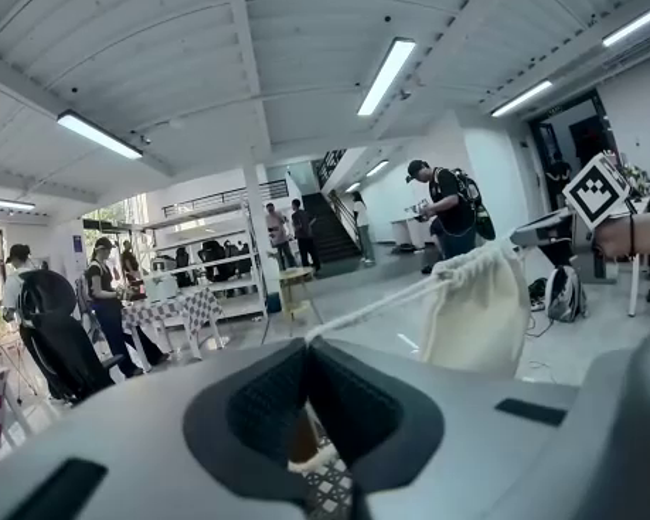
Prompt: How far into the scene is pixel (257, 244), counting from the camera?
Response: 357 centimeters

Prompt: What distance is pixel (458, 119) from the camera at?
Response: 306 centimeters

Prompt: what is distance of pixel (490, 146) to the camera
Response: 325 centimeters

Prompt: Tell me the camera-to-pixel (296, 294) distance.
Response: 386 centimeters

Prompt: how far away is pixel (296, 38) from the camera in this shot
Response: 133 centimeters

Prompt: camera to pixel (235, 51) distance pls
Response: 128 centimeters

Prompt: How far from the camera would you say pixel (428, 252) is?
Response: 427 centimeters

